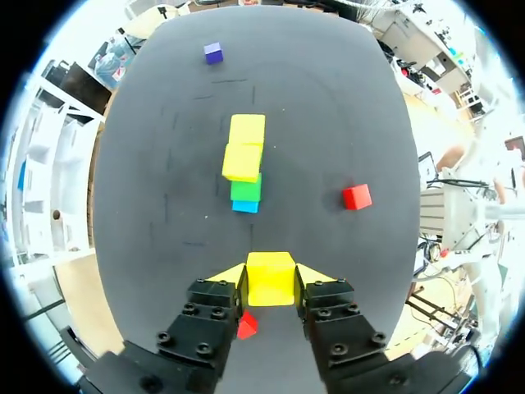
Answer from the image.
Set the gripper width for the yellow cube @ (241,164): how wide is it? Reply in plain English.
32 mm, roughly.
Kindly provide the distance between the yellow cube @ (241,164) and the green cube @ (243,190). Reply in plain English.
That's roughly 36 mm.
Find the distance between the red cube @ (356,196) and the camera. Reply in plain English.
The red cube @ (356,196) sits about 212 mm away.
